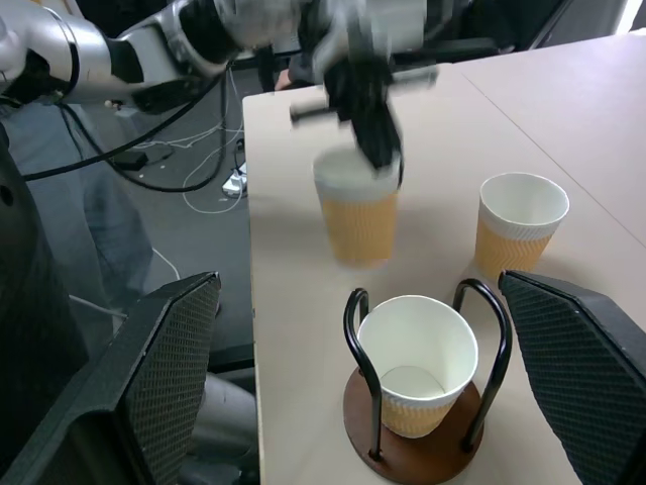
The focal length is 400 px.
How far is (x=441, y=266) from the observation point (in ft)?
1.31

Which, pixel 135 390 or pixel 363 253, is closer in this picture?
pixel 135 390

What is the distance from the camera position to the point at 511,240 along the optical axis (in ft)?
1.11

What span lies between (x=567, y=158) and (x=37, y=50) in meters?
0.56

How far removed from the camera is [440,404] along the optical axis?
0.23m

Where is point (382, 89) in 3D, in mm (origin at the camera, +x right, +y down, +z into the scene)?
(45, -111, 289)

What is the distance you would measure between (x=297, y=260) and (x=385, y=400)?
0.21 metres

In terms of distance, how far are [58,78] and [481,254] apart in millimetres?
387

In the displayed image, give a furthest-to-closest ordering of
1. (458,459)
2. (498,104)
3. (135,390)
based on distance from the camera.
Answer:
1. (498,104)
2. (458,459)
3. (135,390)

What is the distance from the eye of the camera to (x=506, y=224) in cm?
32.8

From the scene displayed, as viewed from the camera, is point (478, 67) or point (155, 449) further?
point (478, 67)

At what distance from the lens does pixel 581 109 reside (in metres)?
0.59

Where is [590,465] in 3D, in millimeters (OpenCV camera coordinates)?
(47, 38, 70)

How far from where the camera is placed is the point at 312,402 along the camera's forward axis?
319 millimetres

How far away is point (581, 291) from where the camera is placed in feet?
0.26

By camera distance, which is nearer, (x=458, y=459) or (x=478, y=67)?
(x=458, y=459)

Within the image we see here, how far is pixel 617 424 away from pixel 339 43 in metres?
0.28

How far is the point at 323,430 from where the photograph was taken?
30.2cm

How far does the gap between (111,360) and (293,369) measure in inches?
11.47

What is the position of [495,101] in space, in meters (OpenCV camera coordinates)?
(0.275, -0.222, 0.627)

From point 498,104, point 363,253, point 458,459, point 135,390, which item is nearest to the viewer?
point 135,390

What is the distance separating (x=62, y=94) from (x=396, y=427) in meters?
0.36

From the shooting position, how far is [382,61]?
27.8 cm
